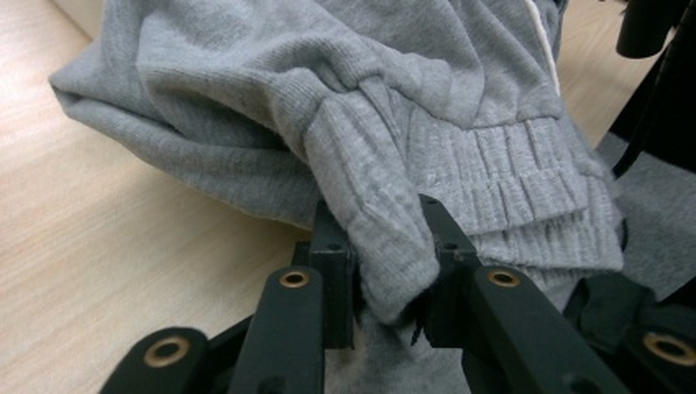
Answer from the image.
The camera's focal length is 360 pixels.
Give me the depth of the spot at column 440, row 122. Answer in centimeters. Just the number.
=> 13.6
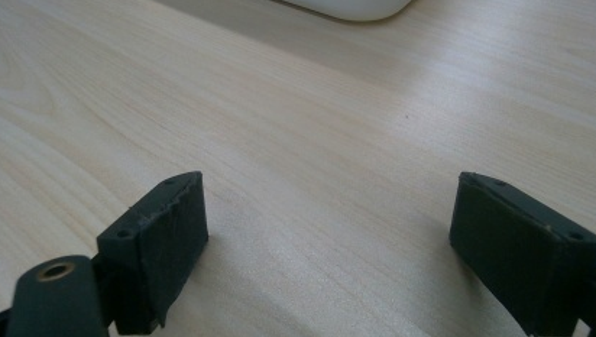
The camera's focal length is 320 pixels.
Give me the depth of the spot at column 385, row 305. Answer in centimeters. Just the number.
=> 8.9
